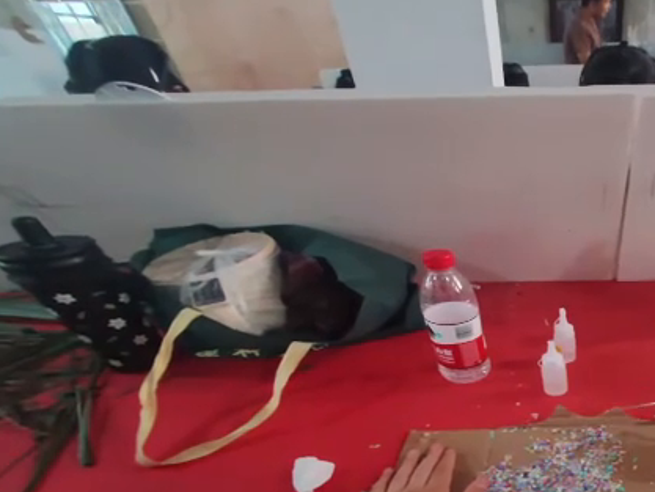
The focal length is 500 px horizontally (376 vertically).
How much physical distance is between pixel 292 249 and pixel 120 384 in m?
0.325

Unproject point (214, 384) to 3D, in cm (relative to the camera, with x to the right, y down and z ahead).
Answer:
(-14.5, 24.3, 76.2)

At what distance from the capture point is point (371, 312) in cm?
69.7

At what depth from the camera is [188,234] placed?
93.4 cm

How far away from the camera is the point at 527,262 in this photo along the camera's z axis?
2.713ft

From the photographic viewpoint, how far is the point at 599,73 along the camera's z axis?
1.026 metres

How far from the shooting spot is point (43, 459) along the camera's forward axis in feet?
2.233

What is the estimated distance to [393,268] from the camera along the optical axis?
76.2 centimetres

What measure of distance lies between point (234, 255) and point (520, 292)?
0.420 meters

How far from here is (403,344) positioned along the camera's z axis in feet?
2.444

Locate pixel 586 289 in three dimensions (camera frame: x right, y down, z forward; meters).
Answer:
(0.415, 0.078, 0.799)

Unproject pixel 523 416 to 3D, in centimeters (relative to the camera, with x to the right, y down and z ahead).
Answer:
(19.4, 24.6, 50.9)

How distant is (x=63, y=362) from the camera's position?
3.089 feet

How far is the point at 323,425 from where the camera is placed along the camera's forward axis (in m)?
0.597
